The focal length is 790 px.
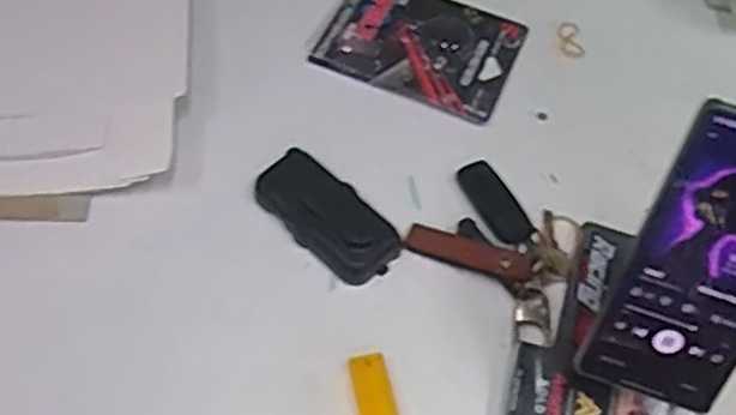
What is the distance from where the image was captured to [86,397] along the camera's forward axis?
47.5cm

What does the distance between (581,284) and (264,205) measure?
222mm

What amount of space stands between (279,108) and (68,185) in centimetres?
16.0

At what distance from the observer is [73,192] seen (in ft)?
1.786

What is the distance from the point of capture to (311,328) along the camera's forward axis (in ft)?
1.633

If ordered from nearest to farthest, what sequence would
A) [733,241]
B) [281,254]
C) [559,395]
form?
1. [733,241]
2. [559,395]
3. [281,254]

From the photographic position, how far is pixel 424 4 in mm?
649

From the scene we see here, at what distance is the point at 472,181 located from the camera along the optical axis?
56.7cm

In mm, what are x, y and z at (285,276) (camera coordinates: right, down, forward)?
(-54, 46, 519)

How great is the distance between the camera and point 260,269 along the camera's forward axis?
0.520 metres

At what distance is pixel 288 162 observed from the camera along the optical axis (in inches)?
21.67

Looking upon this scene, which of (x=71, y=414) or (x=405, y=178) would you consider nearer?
(x=71, y=414)

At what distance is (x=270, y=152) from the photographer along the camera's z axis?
0.562m

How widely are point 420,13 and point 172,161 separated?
23.8cm

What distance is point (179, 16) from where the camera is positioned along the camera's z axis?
61.3 centimetres

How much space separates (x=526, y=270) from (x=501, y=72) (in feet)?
0.626

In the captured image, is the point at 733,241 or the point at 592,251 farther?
the point at 592,251

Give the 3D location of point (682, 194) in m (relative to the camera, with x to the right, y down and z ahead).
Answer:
(0.153, -0.006, 0.381)

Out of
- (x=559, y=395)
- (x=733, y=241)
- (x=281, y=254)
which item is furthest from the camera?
(x=281, y=254)

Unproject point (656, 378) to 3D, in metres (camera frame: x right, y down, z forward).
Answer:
(0.157, 0.093, 0.427)

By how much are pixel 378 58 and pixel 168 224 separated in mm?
213

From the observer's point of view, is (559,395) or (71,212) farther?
(71,212)

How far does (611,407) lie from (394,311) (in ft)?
0.472
